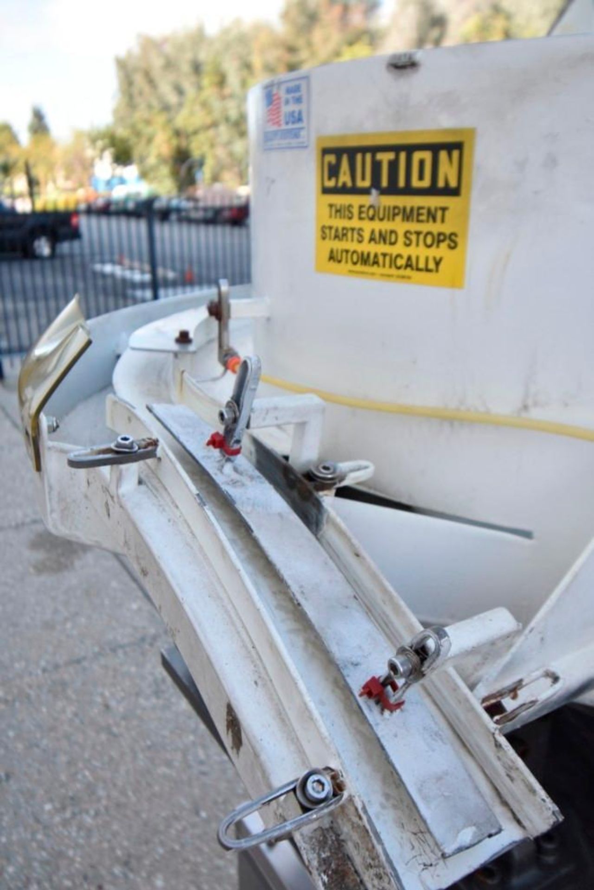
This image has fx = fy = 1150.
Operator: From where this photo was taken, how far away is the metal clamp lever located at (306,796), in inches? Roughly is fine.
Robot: The distance between the lens and the metal clamp lever located at (306,796) is 20 in.
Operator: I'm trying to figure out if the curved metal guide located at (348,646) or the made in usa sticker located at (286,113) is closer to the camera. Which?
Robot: Between the curved metal guide located at (348,646) and the made in usa sticker located at (286,113), the one that comes first in depth is the curved metal guide.
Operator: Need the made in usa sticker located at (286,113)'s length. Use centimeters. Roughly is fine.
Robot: At its longest, the made in usa sticker located at (286,113) measures roughly 5 cm.
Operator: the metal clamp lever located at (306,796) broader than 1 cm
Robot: Yes.
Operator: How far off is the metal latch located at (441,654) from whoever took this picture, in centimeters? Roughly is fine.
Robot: The distance between the lens and the metal latch located at (441,654) is 52 cm.
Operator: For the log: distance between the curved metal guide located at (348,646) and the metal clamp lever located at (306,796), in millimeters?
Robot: Between the curved metal guide located at (348,646) and the metal clamp lever located at (306,796), the distance is 96 mm.
